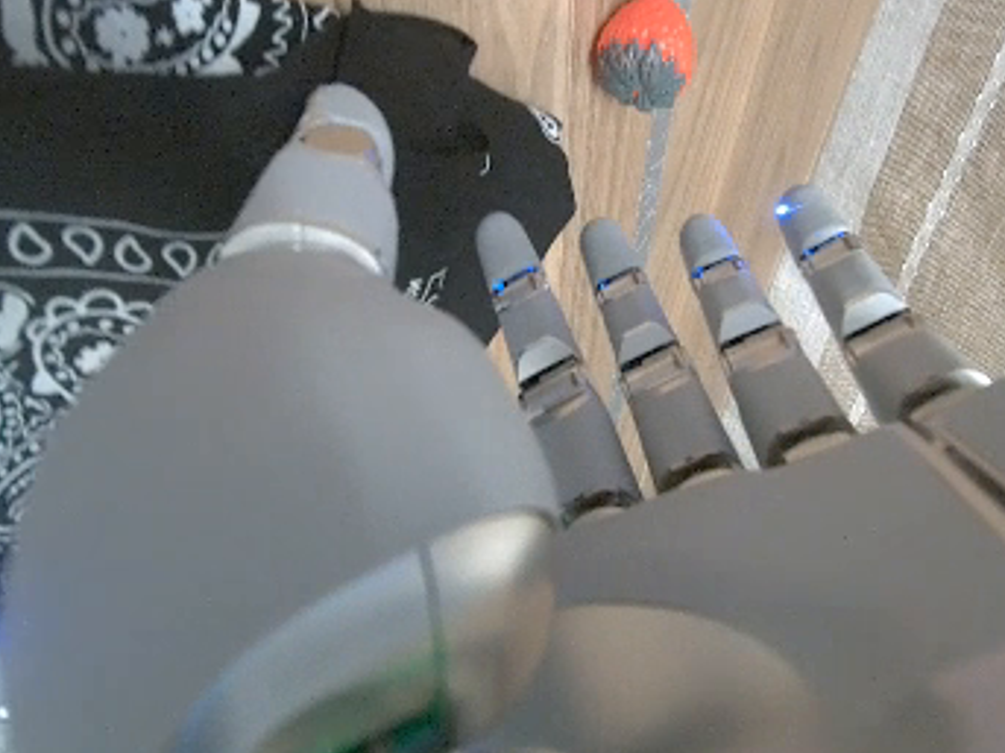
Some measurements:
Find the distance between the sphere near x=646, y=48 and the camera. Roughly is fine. 26 centimetres.
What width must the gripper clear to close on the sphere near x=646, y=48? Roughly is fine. 4 centimetres.
